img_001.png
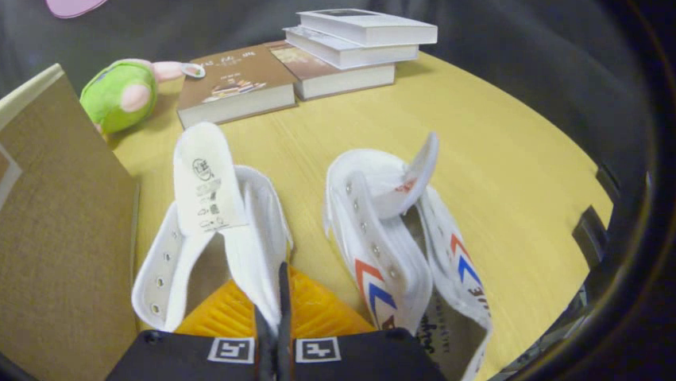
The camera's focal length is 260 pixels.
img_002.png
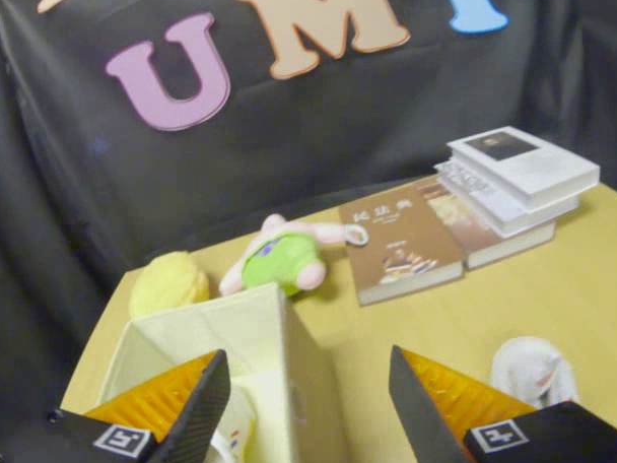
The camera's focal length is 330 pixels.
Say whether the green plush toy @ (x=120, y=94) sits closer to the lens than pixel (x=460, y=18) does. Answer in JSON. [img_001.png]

{"result": true}

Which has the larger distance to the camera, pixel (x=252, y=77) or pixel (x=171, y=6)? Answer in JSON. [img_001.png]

{"result": "pixel (x=171, y=6)"}

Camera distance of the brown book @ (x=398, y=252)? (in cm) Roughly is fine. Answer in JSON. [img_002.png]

{"result_cm": 47}

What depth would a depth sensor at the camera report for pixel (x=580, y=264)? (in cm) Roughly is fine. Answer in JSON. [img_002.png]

{"result_cm": 36}

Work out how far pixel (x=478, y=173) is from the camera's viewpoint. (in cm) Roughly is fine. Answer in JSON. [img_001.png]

{"result_cm": 26}

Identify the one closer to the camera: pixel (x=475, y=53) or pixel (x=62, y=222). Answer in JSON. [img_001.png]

{"result": "pixel (x=62, y=222)"}

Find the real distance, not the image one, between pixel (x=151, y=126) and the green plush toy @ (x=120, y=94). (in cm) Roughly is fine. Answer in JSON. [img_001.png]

{"result_cm": 7}

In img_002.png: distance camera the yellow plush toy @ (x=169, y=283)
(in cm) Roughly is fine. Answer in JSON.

{"result_cm": 55}

